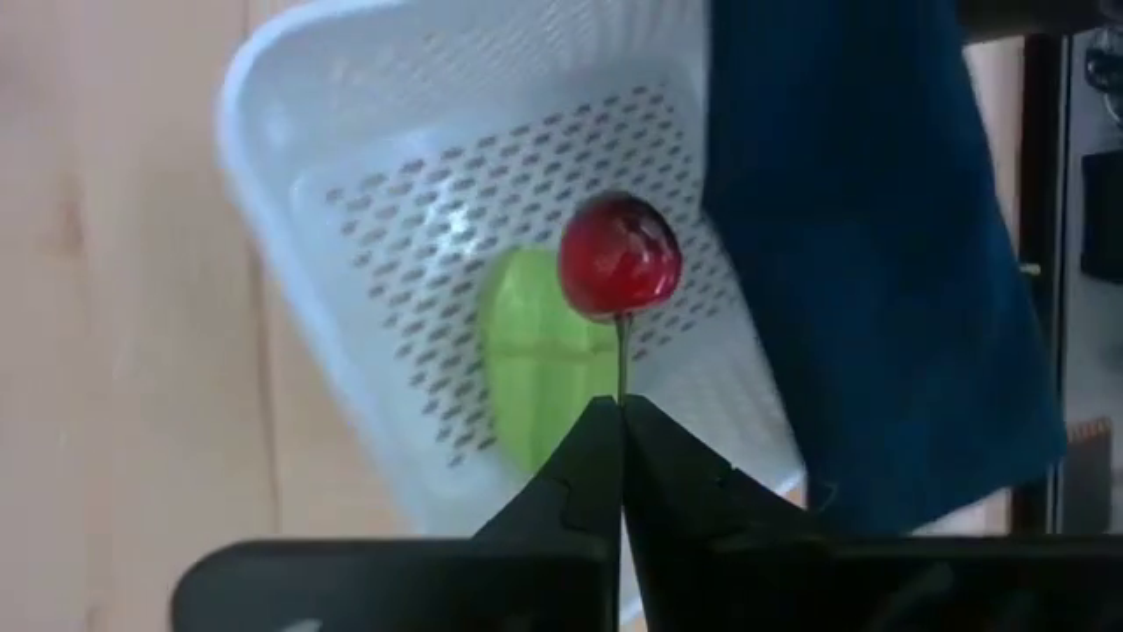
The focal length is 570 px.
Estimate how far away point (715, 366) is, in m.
0.255
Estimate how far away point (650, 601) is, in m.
0.083
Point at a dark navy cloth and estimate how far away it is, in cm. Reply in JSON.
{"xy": [851, 202], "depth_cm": 17.0}
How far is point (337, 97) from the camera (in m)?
0.177
